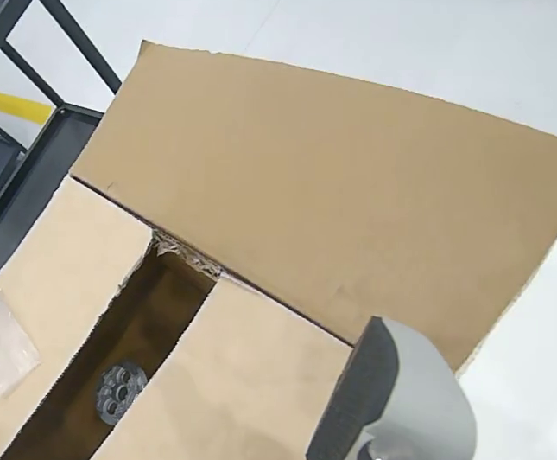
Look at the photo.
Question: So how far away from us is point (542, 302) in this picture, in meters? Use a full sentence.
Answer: The distance from the camera to point (542, 302) is 0.338 m.

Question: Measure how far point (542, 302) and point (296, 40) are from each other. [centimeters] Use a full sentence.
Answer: The Euclidean distance from point (542, 302) to point (296, 40) measures 126.6 cm.

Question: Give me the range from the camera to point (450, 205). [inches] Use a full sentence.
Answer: Point (450, 205) sits 8.4 in from the camera.

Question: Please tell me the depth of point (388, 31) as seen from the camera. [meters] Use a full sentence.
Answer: The z-distance from the camera to point (388, 31) is 1.335 m.

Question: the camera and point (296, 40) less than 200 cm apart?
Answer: Yes.

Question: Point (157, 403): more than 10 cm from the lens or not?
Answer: Yes.

